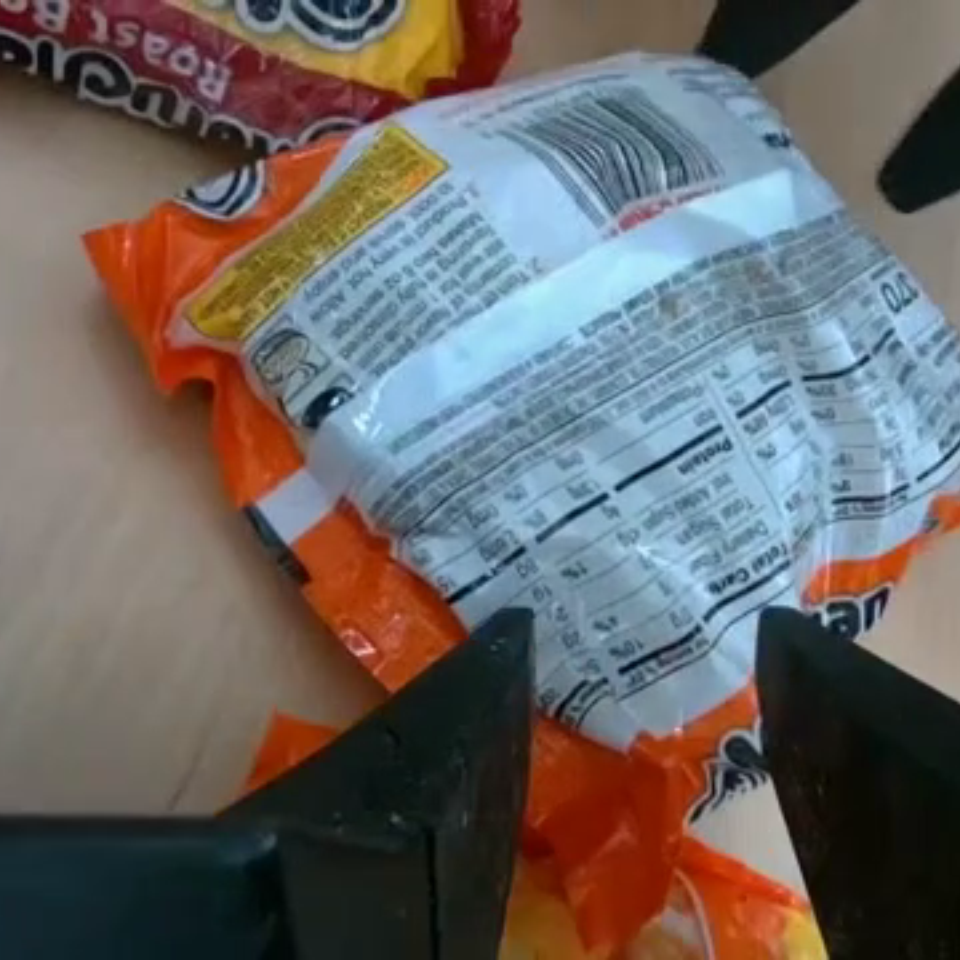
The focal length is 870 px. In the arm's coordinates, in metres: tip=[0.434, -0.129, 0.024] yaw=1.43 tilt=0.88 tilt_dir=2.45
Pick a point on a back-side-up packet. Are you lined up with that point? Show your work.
Back-side-up packet: pixel (609, 457)
Going straight down, the gripper lands at: (642, 640)
Error right in the picture ≈ -0.007 m
Error up in the picture ≈ 0.022 m
Picture right, in the arm's axes = (cos(yaw), sin(yaw)) = (cos(1.43), sin(1.43)) = (0.140, 0.990)
Picture up, in the arm's axes = (-sin(yaw), cos(yaw)) = (-0.990, 0.140)
Move = error right × picture right + error up × picture up = -0.007 × (0.140, 0.990) + 0.022 × (-0.990, 0.140) = (-0.023, -0.004) m
Target = tip + move = (0.434, -0.129) + (-0.023, -0.004) = (0.411, -0.133) m
Length of the move = √((-0.023)² + (-0.004)²) = 0.023 m
Lined up (within 0.02 m)? 0.023 ≥ 0.02, so no
